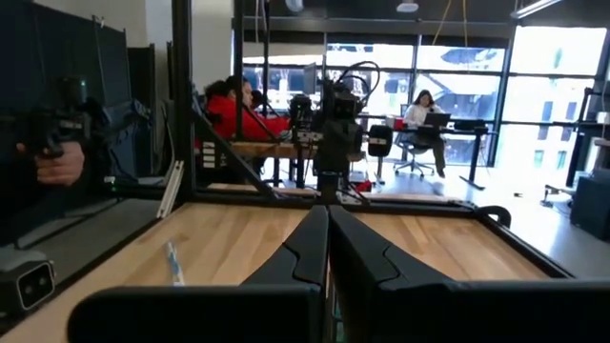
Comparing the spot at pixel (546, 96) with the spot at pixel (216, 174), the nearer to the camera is the spot at pixel (216, 174).
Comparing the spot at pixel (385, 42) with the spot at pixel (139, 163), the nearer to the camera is the spot at pixel (139, 163).
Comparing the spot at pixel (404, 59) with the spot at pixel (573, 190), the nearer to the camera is the spot at pixel (573, 190).
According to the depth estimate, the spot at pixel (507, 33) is 13 feet from the camera.
